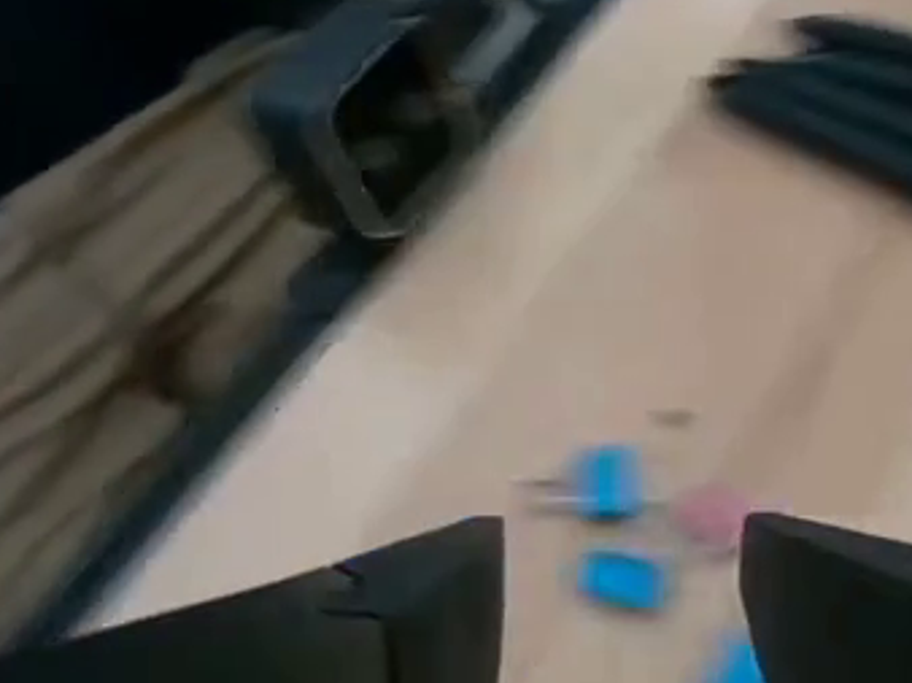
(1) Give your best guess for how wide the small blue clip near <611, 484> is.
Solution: Measured across, the small blue clip near <611, 484> comes to 1.7 cm.
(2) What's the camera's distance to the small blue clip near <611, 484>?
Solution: From where the picture was taken, the small blue clip near <611, 484> is about 19.0 cm away.
